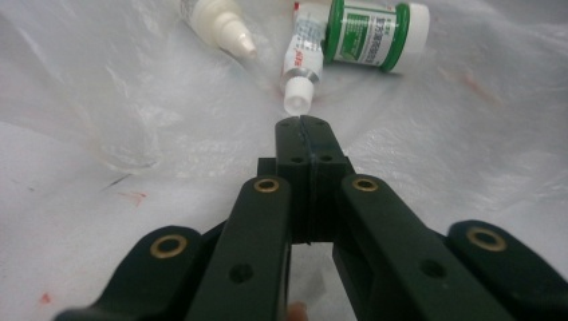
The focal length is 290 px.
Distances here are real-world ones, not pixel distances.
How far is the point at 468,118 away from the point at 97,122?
20.4cm

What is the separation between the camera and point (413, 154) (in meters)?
0.15

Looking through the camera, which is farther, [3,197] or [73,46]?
[73,46]

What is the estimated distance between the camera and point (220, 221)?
118mm

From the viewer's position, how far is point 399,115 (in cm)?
16.7

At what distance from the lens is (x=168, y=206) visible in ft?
0.39

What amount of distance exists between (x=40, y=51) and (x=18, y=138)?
0.197 ft

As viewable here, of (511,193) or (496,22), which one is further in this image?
(496,22)

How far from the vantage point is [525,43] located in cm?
23.5

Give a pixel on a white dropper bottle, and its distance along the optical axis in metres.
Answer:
(219,20), 0.186 metres

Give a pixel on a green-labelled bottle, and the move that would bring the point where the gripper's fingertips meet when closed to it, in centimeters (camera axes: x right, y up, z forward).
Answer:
[371,34], offset (4.6, 6.9, 6.0)

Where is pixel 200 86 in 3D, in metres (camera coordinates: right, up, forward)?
(-0.047, 0.042, 0.163)

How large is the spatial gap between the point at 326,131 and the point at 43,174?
0.12m

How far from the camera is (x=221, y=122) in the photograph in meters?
0.15

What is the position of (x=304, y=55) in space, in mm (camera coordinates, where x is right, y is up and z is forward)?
(12, 61, 167)

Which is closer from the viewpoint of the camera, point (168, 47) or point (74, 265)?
point (74, 265)

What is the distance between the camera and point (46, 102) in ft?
0.47

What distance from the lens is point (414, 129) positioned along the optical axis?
0.16 meters

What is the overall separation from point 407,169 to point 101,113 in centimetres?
15.5

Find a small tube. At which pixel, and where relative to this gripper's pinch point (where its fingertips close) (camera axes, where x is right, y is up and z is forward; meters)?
(303, 71), offset (0.006, 0.044, 0.052)
